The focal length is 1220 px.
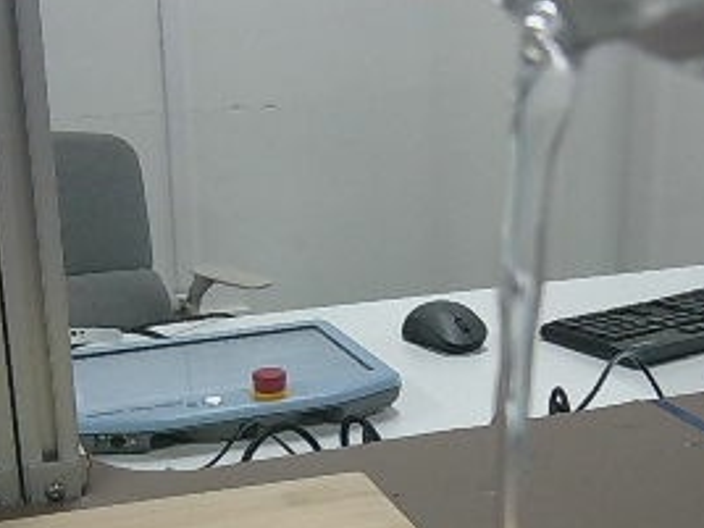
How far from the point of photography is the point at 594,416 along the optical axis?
2.494 feet

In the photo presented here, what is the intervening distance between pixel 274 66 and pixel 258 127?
13.0 centimetres

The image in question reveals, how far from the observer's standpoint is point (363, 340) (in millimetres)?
1299

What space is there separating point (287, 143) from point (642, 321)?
5.012 ft

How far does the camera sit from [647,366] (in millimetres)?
1202

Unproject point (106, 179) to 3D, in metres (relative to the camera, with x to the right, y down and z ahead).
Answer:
(-0.427, -0.144, 2.165)

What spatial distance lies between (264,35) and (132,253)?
2.160 feet

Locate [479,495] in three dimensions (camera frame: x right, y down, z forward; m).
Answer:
(0.068, 0.123, 0.642)

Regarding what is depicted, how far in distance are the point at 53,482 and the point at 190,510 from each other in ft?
0.28

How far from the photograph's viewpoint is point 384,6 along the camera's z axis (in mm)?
2726

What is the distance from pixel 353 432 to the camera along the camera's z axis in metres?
1.03

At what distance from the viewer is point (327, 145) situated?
2.74 meters

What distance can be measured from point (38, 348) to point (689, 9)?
52.0cm

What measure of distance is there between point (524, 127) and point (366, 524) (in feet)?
1.44

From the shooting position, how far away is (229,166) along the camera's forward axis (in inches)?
104.75

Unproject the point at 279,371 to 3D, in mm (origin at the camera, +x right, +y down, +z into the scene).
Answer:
(-61, 91, 1033)

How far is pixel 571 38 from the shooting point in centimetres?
13.6

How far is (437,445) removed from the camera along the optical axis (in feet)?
2.34
